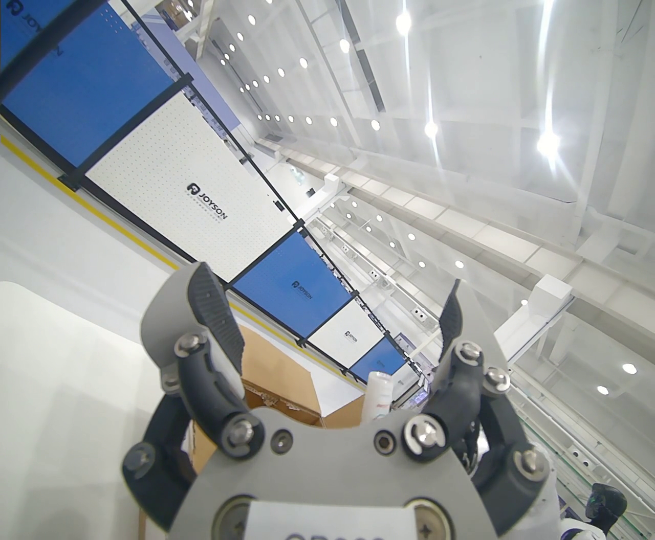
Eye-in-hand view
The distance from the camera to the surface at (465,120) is 4.1 m.
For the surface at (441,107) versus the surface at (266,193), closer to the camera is the surface at (266,193).
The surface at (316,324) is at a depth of 3.5 m.
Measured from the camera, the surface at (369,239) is 7.4 m away.
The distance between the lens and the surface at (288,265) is 2.8 m.
